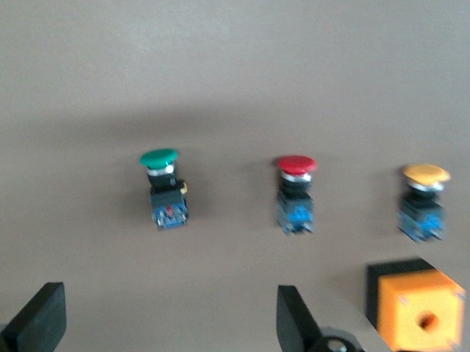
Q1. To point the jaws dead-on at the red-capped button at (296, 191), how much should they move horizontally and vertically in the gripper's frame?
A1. Right by 114 millimetres / up by 5 millimetres.

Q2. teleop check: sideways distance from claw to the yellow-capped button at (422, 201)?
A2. Right by 256 millimetres.

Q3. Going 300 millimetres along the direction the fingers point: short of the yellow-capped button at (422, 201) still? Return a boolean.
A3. False

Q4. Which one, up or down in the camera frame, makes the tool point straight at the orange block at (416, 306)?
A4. Down.

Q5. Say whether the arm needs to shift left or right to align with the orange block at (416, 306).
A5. Right.

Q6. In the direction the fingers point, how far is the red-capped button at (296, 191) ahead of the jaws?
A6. ~211 millimetres.

